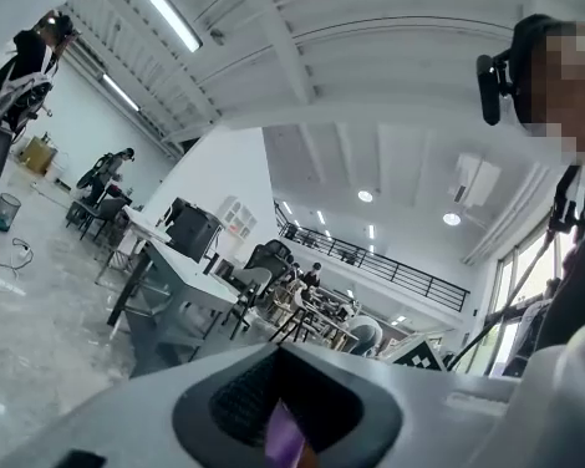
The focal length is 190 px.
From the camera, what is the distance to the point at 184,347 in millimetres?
1045

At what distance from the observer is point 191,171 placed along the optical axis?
8.428 feet

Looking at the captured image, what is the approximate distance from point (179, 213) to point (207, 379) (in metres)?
2.898

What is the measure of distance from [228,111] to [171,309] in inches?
124.06

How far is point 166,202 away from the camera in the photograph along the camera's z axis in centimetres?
232.8

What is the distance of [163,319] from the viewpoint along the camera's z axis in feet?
2.372

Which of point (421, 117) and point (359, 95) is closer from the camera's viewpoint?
point (421, 117)

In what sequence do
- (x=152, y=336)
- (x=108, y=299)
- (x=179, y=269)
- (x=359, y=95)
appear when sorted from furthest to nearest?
(x=359, y=95), (x=108, y=299), (x=179, y=269), (x=152, y=336)

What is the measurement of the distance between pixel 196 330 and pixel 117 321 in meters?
0.767

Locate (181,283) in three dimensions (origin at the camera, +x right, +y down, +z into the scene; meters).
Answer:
(-0.534, 0.231, 0.785)

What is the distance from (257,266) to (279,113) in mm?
1827

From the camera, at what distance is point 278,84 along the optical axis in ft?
6.391

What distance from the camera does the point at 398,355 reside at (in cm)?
17.2

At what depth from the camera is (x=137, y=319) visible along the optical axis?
1.029 meters

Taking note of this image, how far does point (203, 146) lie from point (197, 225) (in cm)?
126.3

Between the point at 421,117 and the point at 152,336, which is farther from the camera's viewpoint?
the point at 421,117

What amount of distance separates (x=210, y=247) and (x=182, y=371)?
286.2 cm

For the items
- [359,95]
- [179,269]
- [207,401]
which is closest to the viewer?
[207,401]

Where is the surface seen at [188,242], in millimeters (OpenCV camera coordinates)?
(-1410, 92, 2316)

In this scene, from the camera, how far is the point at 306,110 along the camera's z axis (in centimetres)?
184.7

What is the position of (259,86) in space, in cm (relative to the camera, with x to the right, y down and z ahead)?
(-38.1, -190.6, 207.1)

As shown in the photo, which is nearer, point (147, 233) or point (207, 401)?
point (207, 401)

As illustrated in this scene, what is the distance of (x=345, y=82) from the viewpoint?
62.61 inches
